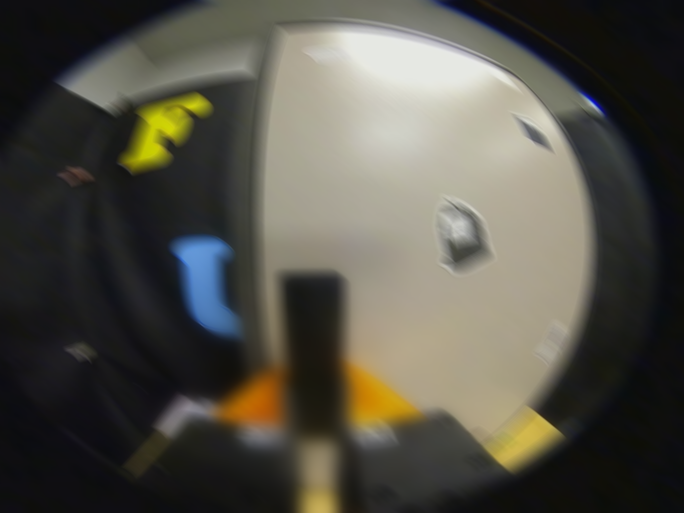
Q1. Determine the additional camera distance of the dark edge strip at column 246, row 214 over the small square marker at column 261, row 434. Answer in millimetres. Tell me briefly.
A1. That's about 70 mm.

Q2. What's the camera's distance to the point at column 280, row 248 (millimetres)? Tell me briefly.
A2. 129 mm or so.

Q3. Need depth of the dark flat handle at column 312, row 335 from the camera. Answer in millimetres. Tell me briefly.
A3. It's about 101 mm away.

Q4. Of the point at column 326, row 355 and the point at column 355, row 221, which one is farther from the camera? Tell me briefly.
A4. The point at column 355, row 221 is further.

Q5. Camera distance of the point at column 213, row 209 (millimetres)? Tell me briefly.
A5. It's about 535 mm away.

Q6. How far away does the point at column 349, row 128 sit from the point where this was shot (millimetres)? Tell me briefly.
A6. 130 mm or so.

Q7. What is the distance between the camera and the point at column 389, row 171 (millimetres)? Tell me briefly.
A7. It's 135 mm away.

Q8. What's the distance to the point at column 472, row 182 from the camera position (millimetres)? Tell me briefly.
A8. It's about 143 mm away.

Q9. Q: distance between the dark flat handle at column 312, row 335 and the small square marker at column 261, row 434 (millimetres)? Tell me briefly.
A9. Around 57 mm, point to point.

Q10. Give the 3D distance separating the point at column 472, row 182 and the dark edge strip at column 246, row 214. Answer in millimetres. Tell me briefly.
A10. 154 mm

